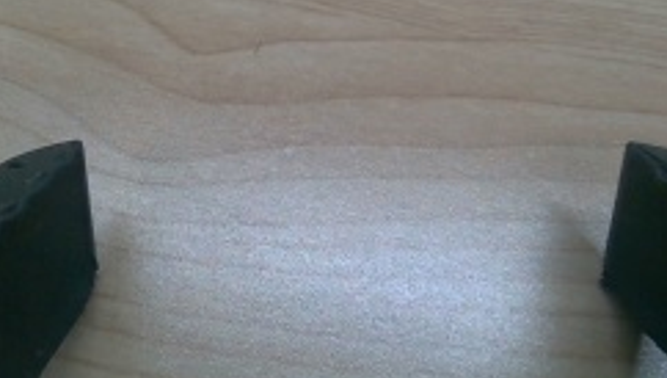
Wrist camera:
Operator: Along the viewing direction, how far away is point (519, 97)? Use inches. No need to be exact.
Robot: 5 in
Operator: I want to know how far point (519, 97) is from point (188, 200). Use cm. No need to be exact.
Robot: 7 cm
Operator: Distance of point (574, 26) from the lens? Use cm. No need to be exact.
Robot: 13 cm
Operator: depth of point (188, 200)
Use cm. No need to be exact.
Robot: 11 cm
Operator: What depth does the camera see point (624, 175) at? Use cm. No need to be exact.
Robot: 9 cm
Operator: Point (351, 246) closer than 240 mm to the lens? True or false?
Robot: True
